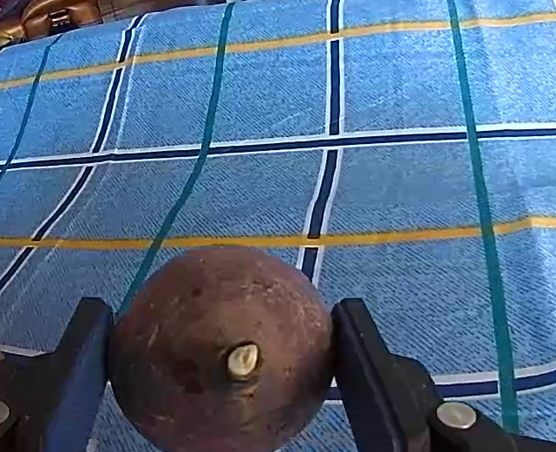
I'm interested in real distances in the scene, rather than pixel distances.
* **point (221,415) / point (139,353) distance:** 2.0 cm.
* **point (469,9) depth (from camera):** 30.9 cm.
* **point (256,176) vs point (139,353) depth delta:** 19.1 cm.
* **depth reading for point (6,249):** 27.8 cm.
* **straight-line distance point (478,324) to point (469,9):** 21.8 cm.
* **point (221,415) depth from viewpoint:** 9.8 cm.
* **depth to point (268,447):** 10.5 cm.
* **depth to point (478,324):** 18.6 cm.
